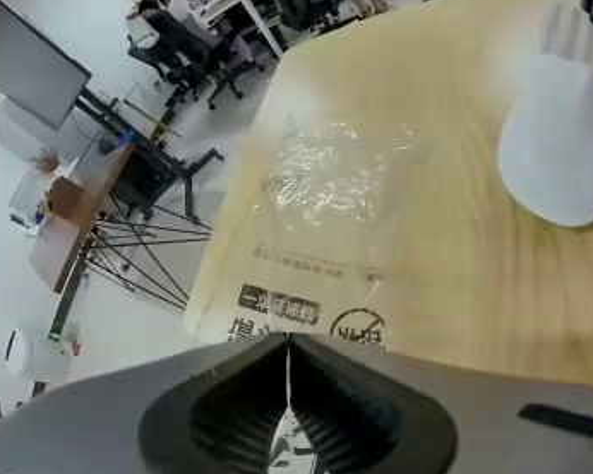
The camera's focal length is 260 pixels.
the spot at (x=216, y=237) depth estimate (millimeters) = 345
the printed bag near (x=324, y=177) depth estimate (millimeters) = 296
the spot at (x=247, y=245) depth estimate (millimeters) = 310
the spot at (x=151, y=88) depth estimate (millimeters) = 2835
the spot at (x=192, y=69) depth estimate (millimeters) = 2037
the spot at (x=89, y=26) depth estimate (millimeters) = 1960
